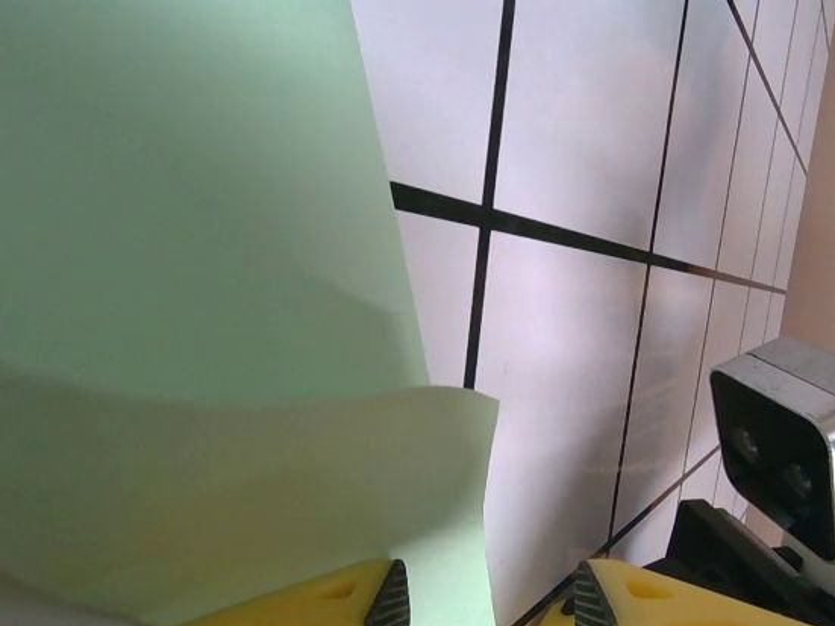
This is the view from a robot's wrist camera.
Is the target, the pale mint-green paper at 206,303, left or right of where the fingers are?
The answer is left.

